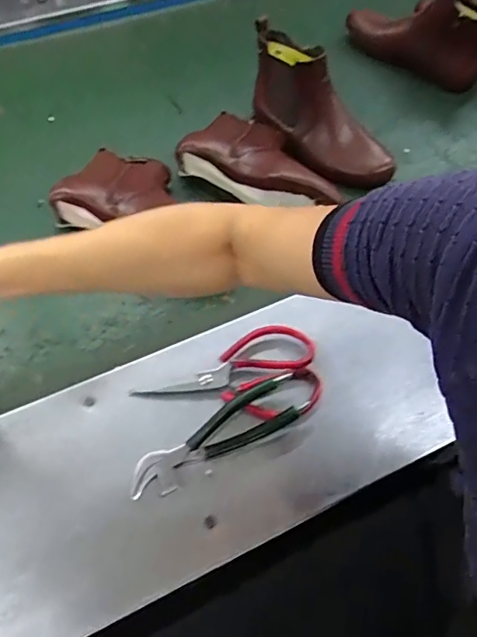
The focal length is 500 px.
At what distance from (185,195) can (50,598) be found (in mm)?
547

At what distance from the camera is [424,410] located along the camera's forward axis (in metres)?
0.536

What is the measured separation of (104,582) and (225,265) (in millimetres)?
316

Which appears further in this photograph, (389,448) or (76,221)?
(76,221)

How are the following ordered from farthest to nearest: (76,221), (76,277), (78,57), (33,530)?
(78,57) > (76,221) > (33,530) > (76,277)

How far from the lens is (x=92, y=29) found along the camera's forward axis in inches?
39.96

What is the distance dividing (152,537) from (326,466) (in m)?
0.187

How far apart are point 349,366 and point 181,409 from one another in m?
0.193

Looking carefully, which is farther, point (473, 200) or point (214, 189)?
point (214, 189)

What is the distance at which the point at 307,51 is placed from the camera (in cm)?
71.0

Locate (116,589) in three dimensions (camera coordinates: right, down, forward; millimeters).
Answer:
(-113, 249, 464)

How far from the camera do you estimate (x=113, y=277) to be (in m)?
0.391

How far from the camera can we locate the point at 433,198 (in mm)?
251

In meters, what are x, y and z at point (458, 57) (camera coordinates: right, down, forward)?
(0.377, -0.447, 0.840)

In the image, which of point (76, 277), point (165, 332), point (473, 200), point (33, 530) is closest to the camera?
point (473, 200)

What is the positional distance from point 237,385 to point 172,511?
14.5 cm

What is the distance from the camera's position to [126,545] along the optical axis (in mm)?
483

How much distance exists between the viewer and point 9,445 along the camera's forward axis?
1.704 ft

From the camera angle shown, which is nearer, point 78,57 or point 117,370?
point 117,370

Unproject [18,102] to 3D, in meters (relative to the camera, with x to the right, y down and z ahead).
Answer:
(-0.493, -0.482, 1.094)

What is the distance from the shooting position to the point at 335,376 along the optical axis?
55.3cm

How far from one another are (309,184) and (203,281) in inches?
11.73

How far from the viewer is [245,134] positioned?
27.85 inches
